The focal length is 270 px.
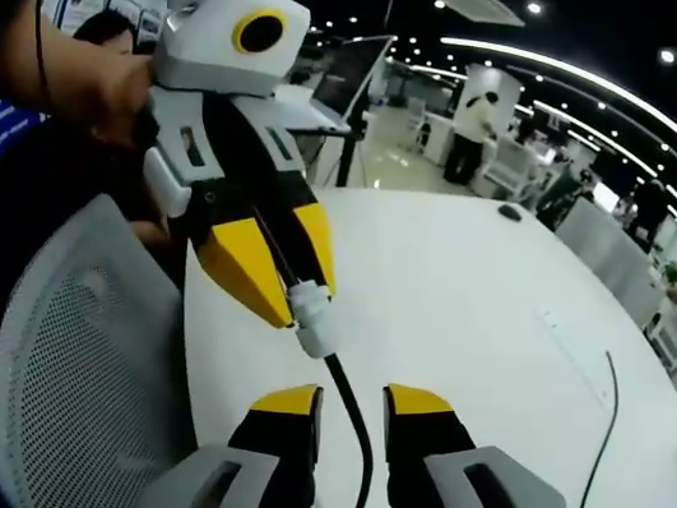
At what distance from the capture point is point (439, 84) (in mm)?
4724

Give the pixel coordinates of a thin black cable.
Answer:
(360, 429)

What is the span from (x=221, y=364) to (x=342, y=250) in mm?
267

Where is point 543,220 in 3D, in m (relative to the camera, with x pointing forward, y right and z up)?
(2.045, 1.978, 0.330)

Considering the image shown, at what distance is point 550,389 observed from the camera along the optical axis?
11.03 inches

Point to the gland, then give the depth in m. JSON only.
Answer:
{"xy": [314, 323], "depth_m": 0.112}

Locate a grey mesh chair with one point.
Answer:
[77, 361]

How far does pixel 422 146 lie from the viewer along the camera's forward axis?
425.4cm

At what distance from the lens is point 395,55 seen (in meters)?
4.857

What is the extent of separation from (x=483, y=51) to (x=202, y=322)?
657.6 centimetres

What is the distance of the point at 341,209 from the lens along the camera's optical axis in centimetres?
55.8

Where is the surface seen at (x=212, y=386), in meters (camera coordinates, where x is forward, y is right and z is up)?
(0.226, -0.126, -0.132)

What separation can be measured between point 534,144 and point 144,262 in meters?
4.027

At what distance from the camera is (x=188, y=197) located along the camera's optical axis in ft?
0.325

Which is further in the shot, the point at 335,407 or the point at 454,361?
the point at 454,361

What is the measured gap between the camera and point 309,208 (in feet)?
0.438

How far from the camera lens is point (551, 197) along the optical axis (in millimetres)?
1949

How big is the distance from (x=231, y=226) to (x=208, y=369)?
208 mm

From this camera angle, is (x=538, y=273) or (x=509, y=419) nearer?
(x=509, y=419)

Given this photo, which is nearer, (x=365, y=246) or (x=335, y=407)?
(x=335, y=407)
